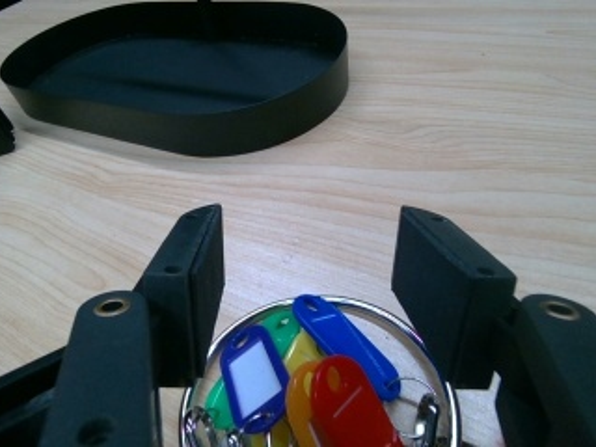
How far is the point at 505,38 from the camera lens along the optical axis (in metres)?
0.291

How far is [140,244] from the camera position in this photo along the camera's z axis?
0.647 ft

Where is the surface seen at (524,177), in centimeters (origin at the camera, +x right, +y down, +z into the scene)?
(10.7, -2.2, 19.7)

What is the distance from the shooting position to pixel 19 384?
6.2 cm

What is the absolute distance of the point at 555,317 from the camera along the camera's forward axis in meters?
0.067

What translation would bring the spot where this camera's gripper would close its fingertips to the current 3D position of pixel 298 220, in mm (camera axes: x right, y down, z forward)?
(-3, -8, 82)

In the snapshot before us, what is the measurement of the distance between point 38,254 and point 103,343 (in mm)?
178

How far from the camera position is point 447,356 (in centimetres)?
8.1

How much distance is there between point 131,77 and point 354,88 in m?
0.187

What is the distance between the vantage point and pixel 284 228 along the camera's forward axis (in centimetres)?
19.3

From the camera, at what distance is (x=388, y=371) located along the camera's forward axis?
0.133 meters

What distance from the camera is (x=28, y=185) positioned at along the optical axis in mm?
244

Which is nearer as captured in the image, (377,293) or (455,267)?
(455,267)

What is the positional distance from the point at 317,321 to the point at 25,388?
0.096 meters

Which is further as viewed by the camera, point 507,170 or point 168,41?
point 168,41

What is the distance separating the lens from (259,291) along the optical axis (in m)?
0.170

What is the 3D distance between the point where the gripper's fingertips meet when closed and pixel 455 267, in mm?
44

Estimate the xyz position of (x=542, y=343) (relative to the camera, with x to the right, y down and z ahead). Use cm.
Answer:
(3.7, 1.8, 6.2)

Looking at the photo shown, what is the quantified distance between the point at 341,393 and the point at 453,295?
0.049m

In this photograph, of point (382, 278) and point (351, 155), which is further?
point (351, 155)

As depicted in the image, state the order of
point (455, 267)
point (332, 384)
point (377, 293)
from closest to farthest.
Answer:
point (455, 267) → point (332, 384) → point (377, 293)

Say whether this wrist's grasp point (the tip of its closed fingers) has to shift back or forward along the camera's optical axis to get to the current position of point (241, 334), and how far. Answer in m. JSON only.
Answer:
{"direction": "forward", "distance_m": 0.040}

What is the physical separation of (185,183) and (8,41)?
0.381m

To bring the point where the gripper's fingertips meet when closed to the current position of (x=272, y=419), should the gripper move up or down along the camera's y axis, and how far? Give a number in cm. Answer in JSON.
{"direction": "down", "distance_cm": 4.9}

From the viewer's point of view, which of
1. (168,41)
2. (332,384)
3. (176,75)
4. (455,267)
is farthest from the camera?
(168,41)

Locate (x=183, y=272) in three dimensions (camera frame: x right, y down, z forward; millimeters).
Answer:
(-20, 9, 70)

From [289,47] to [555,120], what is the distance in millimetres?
195
